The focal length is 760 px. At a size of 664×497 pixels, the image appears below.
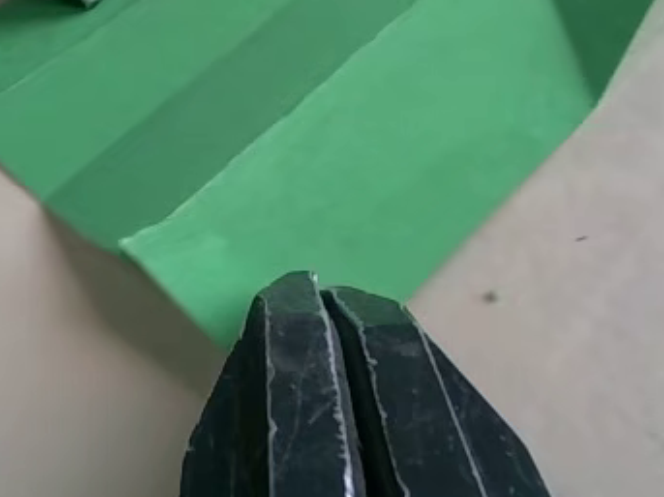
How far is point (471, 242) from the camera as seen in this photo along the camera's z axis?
118 millimetres

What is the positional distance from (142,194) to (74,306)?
0.023 meters

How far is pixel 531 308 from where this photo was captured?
0.111 metres

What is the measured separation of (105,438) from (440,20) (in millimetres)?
95

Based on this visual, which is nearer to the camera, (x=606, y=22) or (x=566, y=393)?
(x=566, y=393)

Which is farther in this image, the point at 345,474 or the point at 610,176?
the point at 610,176

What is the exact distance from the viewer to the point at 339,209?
12.2cm

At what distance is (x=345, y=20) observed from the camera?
0.149m

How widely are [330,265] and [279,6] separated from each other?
0.224 ft

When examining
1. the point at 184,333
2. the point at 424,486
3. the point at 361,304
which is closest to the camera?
the point at 424,486

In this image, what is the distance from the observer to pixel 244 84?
145mm

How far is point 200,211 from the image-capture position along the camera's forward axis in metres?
0.125

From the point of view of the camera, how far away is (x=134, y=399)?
10.9 centimetres

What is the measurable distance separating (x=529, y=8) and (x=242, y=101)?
57 mm

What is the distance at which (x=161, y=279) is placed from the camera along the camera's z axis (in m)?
0.113

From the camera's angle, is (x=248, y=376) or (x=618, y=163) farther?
(x=618, y=163)

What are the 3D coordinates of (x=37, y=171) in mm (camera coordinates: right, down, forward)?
(-57, -15, 142)

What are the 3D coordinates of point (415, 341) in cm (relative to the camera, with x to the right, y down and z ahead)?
(0.8, 0.9, 7.7)

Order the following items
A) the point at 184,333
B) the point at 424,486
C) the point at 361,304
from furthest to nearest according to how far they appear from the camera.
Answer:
1. the point at 184,333
2. the point at 361,304
3. the point at 424,486

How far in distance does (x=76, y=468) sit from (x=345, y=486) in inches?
2.28

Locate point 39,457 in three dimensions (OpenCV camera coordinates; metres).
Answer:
(-0.042, 0.030, 0.106)

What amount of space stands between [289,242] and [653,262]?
0.176 feet

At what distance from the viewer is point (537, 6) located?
0.469 ft
